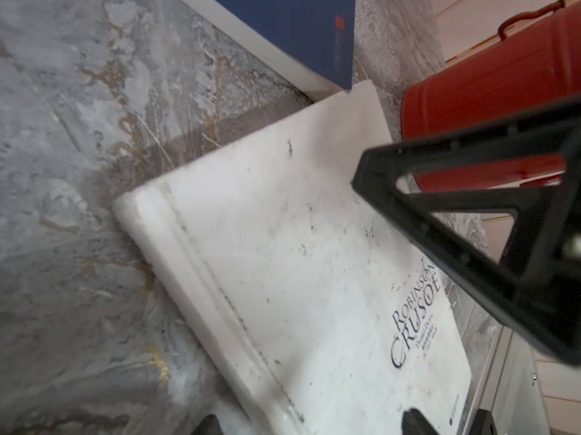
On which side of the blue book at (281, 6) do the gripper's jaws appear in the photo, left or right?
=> Right
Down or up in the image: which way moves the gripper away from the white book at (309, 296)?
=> Down
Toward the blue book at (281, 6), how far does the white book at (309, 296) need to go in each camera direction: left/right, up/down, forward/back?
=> Left by 1.2 cm, up by 11.9 cm and forward by 1.4 cm
